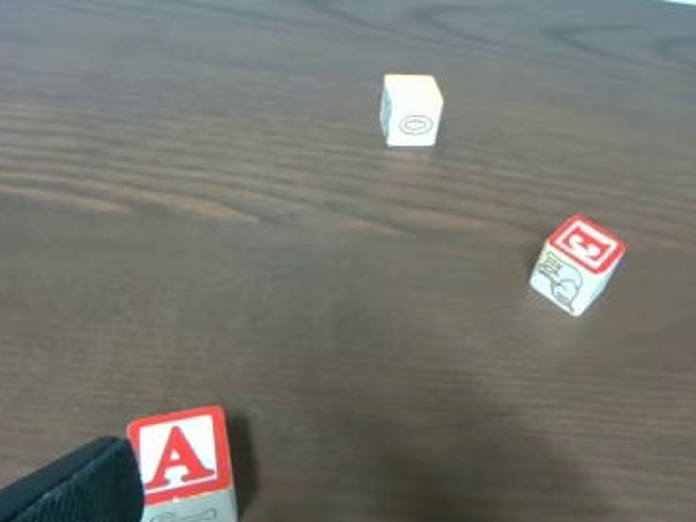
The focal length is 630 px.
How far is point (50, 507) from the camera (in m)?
0.074
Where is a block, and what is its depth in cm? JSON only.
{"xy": [583, 250], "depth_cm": 28.9}
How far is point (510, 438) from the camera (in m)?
0.251
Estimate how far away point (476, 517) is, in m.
0.227
